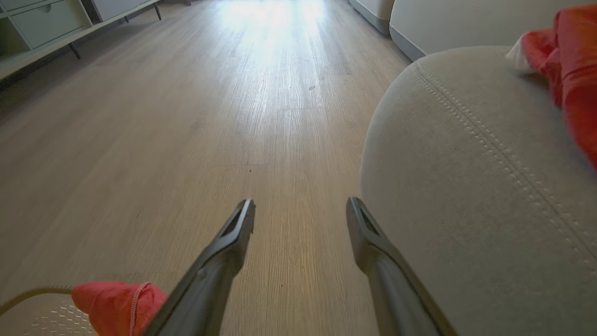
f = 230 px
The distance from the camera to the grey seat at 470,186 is 0.182 meters.
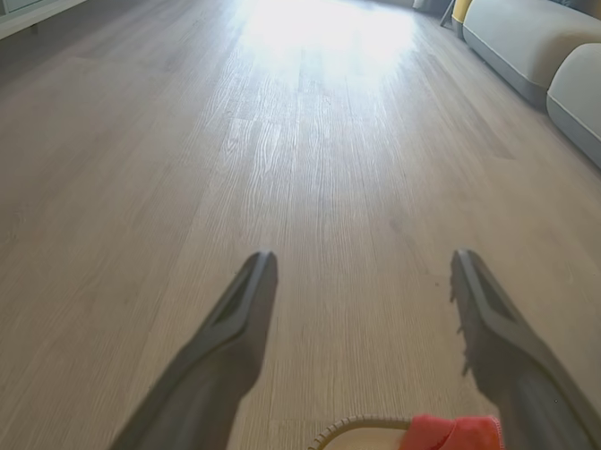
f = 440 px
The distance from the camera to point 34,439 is 0.571 meters.
